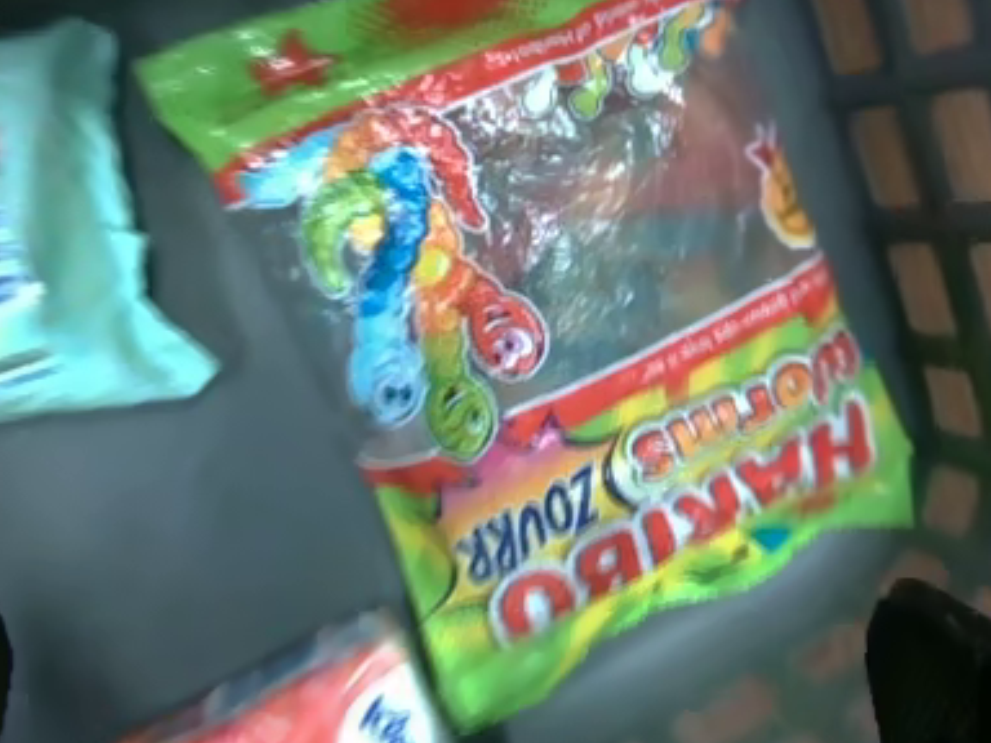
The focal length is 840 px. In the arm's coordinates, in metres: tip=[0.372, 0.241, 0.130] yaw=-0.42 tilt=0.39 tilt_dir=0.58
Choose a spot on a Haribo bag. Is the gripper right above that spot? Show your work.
Haribo bag: at (597, 308)
Spot straight below the gripper: (346, 432)
Gap right in the picture ≈ 0.054 m
Gap up in the picture ≈ 0.028 m
Picture right, in the arm's axes = (cos(yaw), sin(yaw)) = (cos(-0.42), sin(-0.42)) = (0.913, -0.408)
Picture up, in the arm's axes = (-sin(yaw), cos(yaw)) = (0.408, 0.913)
Move = gap right × picture right + gap up × picture up = 0.054 × (0.913, -0.408) + 0.028 × (0.408, 0.913) = (0.061, 0.004) m
New position = tip + move = (0.372, 0.241) + (0.061, 0.004) = (0.433, 0.245) m
Length of the move = √(0.061² + 0.004²) = 0.061 m
Lined up (within 0.02 m)? 0.061 ≥ 0.02, so no
